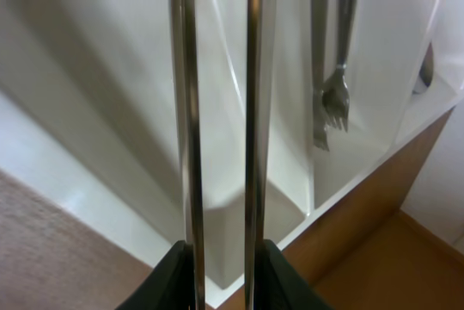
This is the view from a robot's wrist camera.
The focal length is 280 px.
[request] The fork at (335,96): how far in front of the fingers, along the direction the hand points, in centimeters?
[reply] 15.5
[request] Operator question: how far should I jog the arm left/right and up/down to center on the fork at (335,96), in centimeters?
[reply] right: 8.9, up: 1.6
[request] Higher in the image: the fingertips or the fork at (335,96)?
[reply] the fork at (335,96)
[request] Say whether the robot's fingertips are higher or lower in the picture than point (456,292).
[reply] higher
